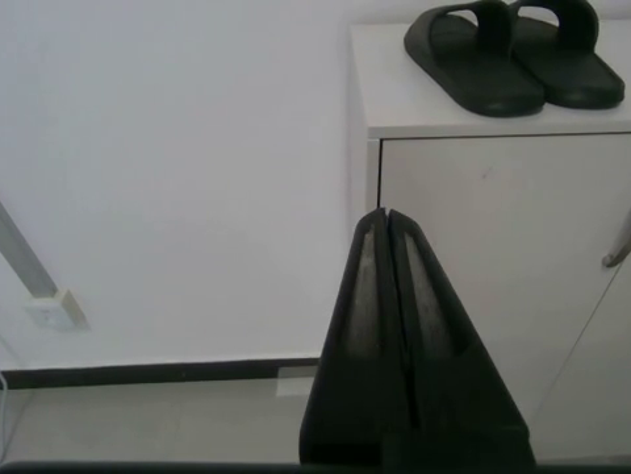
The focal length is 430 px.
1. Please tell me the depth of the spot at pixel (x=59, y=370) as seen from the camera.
~100.3 cm
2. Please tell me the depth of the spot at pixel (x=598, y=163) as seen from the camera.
~34.0 cm
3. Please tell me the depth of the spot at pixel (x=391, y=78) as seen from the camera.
~39.2 cm
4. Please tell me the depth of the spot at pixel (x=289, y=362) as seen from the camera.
~100.4 cm
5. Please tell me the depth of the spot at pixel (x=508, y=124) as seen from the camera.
~31.9 cm
